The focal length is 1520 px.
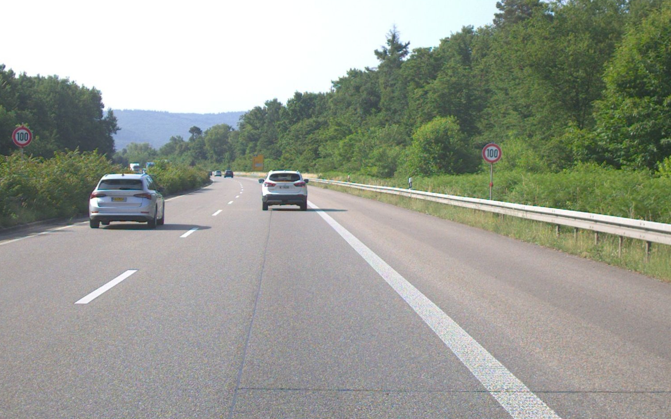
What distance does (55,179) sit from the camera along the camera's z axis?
4710cm

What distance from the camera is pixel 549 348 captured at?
1343 cm

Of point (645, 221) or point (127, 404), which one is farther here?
point (645, 221)

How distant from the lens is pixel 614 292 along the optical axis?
64.2 feet

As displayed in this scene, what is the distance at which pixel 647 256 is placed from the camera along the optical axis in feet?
80.0

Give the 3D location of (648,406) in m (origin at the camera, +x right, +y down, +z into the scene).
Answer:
(2.09, 1.31, 10.24)

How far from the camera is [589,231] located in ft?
99.4

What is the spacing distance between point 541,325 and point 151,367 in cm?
494

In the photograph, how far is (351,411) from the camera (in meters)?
9.82

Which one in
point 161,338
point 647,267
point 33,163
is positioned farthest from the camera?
point 33,163

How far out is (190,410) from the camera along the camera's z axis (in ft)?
32.4

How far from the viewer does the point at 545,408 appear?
10.1 metres

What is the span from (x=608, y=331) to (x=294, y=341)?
10.6ft

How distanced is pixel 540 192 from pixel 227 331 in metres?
27.7

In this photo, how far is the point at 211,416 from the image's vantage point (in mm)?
9587

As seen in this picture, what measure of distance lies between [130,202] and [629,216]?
14.0m

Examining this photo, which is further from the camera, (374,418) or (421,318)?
(421,318)

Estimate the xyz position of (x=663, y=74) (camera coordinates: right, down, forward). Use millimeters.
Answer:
(11715, -4814, 54658)

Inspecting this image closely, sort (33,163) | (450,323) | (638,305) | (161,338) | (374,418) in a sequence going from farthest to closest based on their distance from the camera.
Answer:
(33,163), (638,305), (450,323), (161,338), (374,418)

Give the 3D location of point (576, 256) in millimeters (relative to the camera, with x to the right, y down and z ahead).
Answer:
(4397, 860, 27950)

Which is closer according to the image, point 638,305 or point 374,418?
point 374,418

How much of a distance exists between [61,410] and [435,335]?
527 cm

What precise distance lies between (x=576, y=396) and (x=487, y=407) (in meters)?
0.86
